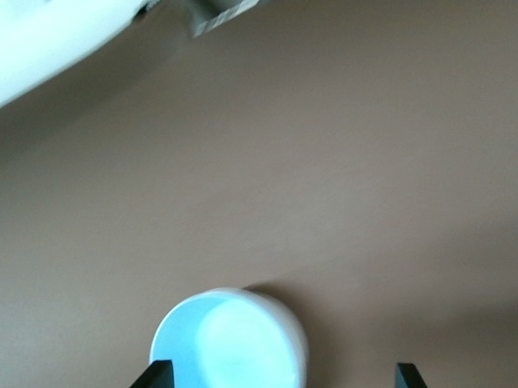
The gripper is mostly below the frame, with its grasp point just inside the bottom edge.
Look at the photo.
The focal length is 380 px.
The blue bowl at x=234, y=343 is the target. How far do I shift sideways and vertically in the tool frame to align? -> You'd move 0.054 m left and 0.049 m down.
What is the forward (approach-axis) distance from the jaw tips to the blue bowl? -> 0.146 m in the pointing direction.
